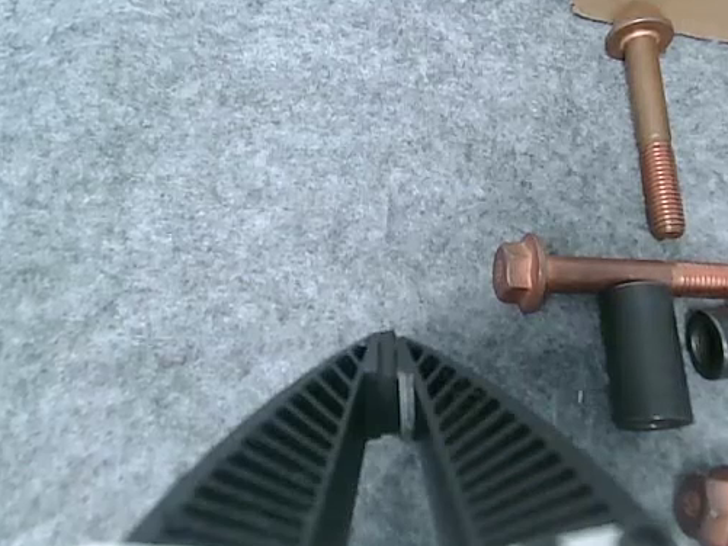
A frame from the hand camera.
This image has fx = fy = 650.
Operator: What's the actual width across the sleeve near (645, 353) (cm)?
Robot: Best guess: 1.9cm.
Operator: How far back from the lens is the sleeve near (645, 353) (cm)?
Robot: Somewhere near 15.8cm.
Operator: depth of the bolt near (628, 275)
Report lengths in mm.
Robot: 172mm or so.
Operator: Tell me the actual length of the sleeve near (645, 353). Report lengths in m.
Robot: Maybe 0.035m.
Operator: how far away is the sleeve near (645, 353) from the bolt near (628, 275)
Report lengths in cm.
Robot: roughly 2.3cm
